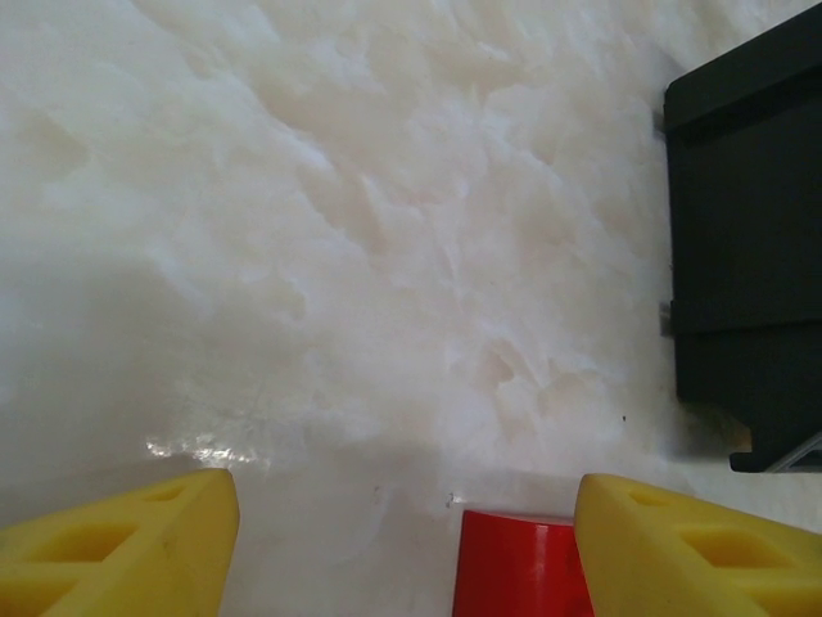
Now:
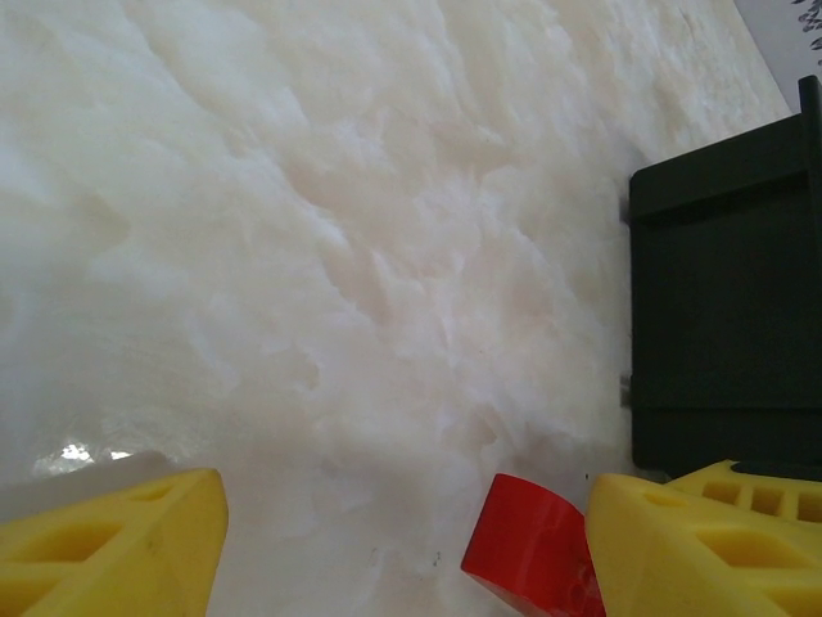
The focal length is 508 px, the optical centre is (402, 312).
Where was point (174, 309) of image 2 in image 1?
[140, 235]
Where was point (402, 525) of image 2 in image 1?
[408, 462]
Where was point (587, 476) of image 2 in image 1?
[624, 417]
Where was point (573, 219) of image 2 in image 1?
[597, 141]
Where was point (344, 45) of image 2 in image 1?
out of view
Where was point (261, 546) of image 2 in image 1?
[249, 480]
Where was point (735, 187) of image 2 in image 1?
[786, 83]
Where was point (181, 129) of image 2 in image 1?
[138, 50]
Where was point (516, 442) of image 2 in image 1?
[538, 379]
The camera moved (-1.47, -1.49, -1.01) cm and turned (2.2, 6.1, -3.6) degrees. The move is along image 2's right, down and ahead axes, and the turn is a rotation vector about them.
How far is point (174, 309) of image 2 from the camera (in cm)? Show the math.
Same point in image 1: (140, 235)
Lens distortion: small
With the camera's turn undone = (140, 235) rotated by (-2.2, -6.1, 3.6) degrees = (74, 232)
Parallax in x = 74 - 174 = -100 px
Pixels from centre = 74 - 402 = -328 px
Depth = (focal length * move right - pixels from centre * move ahead) / parallax = (508 * (-1.47) - (-328) * (-1.01)) / (-100) = (-746.76 - 331.28) / (-100) = -1078.04 / (-100) = 10.8 cm
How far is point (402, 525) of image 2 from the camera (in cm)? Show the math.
Same point in image 1: (408, 462)
Lens distortion: small
With the camera's turn undone = (408, 462) rotated by (-2.2, -6.1, 3.6) degrees = (343, 483)
Parallax in x = 343 - 402 = -59 px
Pixels from centre = 343 - 402 = -59 px
Depth = (focal length * move right - pixels from centre * move ahead) / parallax = (508 * (-1.47) - (-59) * (-1.01)) / (-59) = (-746.76 - 59.59) / (-59) = -806.35 / (-59) = 13.7 cm
